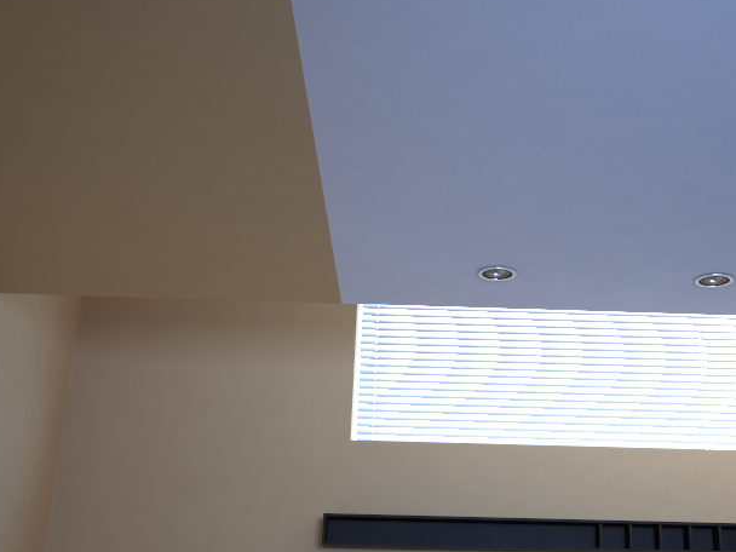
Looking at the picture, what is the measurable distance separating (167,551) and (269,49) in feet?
15.7

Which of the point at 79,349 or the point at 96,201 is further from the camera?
the point at 79,349

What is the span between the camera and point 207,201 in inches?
203

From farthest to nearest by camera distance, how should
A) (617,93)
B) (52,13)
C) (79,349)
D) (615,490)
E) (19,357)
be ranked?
(79,349) > (615,490) > (19,357) > (617,93) > (52,13)

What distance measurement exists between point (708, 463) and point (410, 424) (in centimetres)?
225

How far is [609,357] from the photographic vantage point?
8.39 meters

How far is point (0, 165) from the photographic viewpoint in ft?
16.1

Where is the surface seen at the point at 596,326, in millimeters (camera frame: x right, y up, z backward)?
(1830, -403, -8499)

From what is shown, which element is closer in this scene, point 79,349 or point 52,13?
point 52,13

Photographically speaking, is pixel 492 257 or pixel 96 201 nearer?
pixel 96 201

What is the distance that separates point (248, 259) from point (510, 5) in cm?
271

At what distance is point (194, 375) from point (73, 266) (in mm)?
2176

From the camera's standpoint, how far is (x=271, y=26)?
3.73 meters

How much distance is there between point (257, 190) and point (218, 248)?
0.81 meters

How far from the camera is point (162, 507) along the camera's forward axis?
7764 mm

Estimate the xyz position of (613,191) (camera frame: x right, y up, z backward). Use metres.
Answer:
(1.12, 0.38, -4.83)

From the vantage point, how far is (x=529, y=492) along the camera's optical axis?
7.71 m

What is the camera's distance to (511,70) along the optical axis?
3.91 metres

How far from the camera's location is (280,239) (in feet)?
18.2

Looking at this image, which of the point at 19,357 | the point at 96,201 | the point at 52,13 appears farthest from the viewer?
the point at 19,357

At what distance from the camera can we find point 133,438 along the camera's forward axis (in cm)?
795

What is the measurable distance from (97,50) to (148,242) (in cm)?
188

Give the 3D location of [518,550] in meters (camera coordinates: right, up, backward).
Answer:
(1.05, -1.92, -7.43)
